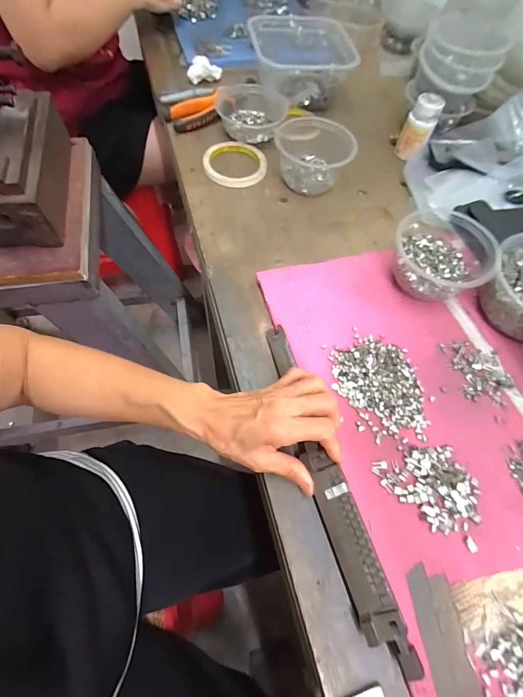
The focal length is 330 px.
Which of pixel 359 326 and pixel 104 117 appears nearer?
pixel 359 326

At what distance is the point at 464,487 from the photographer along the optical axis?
0.310 metres

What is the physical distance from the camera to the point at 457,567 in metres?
0.286

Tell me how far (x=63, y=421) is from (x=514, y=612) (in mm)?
915

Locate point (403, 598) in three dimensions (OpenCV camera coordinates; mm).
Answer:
(118, 207, 273)

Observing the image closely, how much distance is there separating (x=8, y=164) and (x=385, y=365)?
0.506m

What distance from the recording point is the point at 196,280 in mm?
1253

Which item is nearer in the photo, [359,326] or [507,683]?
[507,683]

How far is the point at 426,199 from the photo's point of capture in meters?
0.507

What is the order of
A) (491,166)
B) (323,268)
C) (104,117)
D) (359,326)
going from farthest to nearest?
(104,117)
(491,166)
(323,268)
(359,326)

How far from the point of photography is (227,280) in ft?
1.401

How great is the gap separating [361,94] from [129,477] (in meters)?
0.779

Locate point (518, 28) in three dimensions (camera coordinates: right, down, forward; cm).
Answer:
(43.9, -54.7, 56.2)

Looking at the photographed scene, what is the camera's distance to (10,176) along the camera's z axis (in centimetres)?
39.0

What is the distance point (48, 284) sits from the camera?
1.521 ft

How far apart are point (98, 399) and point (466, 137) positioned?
68.3cm

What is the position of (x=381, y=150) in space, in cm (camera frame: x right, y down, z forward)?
(20.7, -34.2, 56.8)

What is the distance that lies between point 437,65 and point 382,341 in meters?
0.453

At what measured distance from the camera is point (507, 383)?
36.8cm

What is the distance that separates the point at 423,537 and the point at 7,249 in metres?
0.608

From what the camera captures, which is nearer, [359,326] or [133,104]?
[359,326]

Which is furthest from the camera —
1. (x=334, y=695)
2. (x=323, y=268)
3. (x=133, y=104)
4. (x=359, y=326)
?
(x=133, y=104)

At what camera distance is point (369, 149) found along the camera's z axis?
56.7 centimetres
